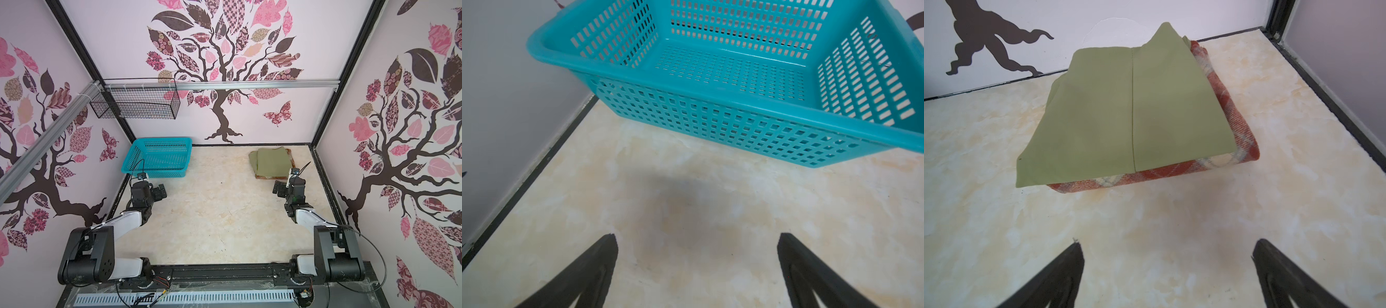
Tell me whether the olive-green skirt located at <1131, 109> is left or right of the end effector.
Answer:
left
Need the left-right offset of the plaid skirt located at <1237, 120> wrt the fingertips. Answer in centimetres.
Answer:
right: 8.2 centimeters
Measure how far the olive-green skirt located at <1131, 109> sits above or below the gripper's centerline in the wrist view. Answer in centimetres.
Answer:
up: 3.5 centimeters
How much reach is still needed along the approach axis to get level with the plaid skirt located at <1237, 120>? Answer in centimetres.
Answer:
approximately 13.4 centimeters
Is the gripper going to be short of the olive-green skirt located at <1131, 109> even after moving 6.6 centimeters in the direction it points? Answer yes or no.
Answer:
yes
